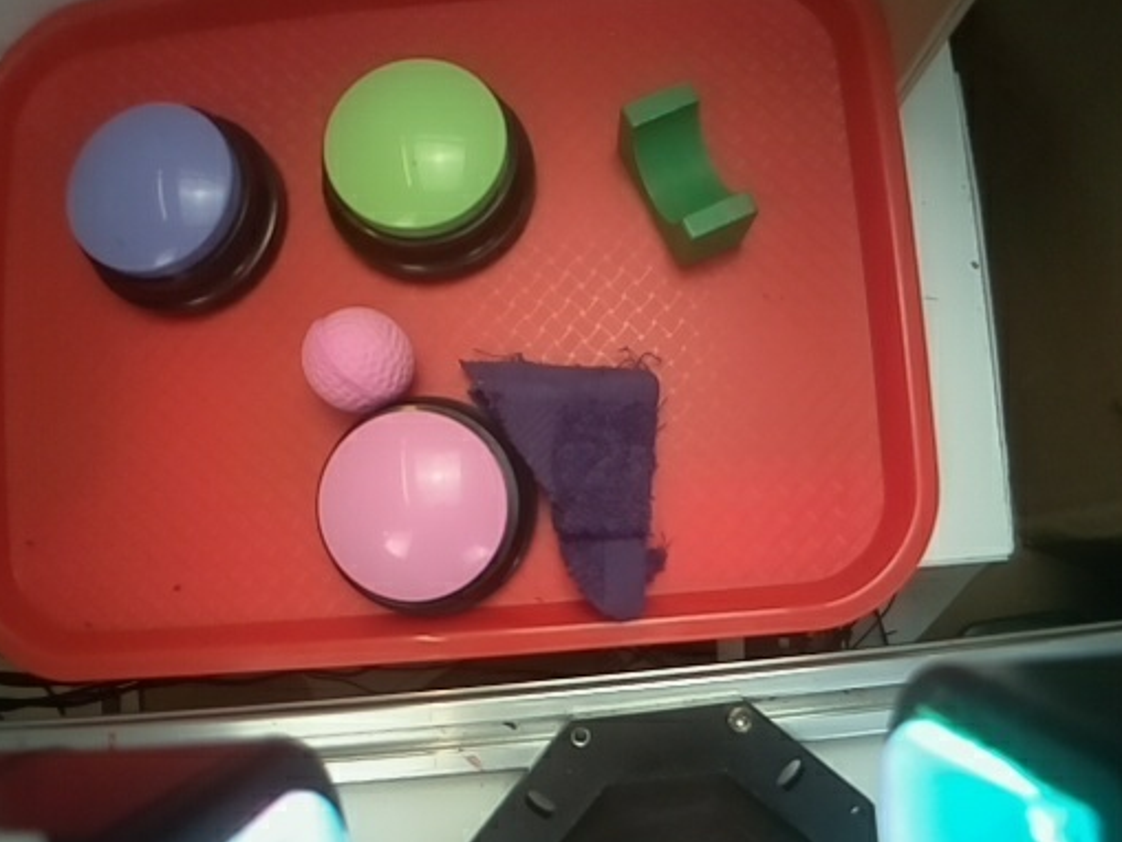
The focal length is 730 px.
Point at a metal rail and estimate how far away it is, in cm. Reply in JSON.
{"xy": [505, 710], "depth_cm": 28.6}
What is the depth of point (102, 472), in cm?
29.9
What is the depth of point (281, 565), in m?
0.298
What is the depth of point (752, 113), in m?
0.311
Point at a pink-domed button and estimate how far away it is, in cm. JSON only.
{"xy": [417, 503], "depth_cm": 26.7}
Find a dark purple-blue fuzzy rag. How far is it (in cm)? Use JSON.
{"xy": [583, 477], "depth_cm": 28.7}
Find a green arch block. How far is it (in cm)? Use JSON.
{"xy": [684, 173], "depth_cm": 29.8}
